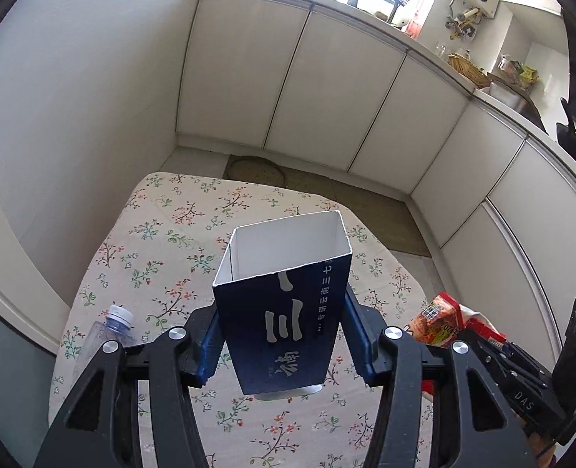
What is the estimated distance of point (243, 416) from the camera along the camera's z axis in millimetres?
210

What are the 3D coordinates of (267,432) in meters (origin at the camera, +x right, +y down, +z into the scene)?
(-0.024, 0.230, 0.202)

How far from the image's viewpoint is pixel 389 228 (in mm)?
1011

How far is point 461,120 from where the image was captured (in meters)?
0.791

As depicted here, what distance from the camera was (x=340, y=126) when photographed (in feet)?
2.913

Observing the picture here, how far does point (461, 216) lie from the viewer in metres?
0.795

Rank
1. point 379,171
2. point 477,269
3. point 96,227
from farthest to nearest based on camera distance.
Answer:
point 379,171 → point 477,269 → point 96,227

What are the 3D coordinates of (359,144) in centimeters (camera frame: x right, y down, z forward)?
(31.4, -38.9, 95.2)

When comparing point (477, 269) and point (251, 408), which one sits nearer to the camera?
point (251, 408)

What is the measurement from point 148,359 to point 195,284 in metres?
0.254

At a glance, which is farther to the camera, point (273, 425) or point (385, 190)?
point (385, 190)

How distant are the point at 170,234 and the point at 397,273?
16.99 inches

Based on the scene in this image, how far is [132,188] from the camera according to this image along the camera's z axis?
615mm

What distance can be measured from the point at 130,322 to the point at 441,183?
1.204 m

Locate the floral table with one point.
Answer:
[180,229]

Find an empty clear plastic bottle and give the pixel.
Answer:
(107, 332)

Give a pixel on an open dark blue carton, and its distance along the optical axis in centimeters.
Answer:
[283,306], 9.4 centimeters

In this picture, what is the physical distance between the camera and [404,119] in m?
0.847

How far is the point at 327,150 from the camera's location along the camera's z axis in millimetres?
978

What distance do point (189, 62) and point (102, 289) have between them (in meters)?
0.832
